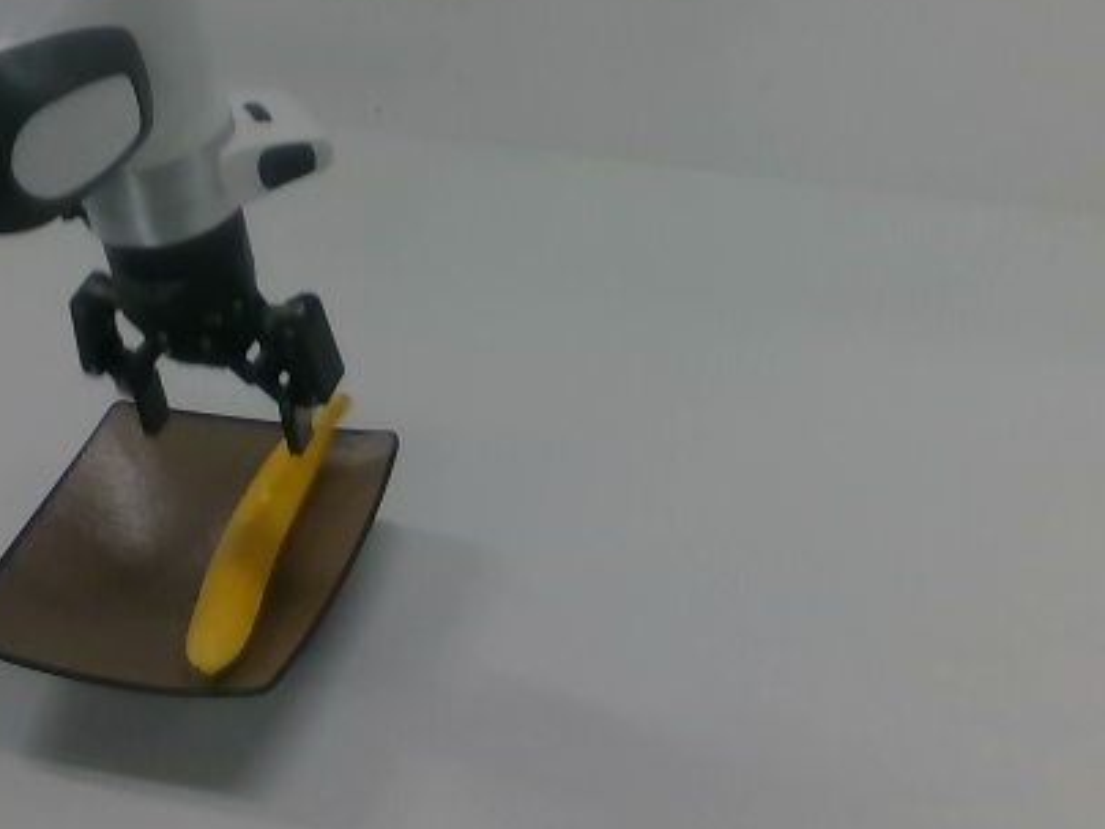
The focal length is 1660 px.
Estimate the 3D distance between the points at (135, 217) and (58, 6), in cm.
12.9
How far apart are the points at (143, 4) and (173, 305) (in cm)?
17.4
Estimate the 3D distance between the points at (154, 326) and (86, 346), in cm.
5.2
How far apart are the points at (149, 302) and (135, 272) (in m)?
0.019
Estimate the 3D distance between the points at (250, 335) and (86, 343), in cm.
10.6
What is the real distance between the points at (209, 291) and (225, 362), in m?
0.057
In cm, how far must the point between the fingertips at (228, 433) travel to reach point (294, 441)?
5.1
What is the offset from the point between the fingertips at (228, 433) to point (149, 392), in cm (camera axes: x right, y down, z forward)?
-4.5, -2.4, -0.5
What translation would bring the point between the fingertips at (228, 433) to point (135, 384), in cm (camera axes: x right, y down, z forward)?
-5.0, -3.0, -2.0
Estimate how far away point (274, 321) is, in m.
0.885
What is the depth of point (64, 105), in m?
0.713
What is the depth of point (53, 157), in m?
0.719
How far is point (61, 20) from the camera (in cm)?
72.6
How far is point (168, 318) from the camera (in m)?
0.861
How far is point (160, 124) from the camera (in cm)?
78.9
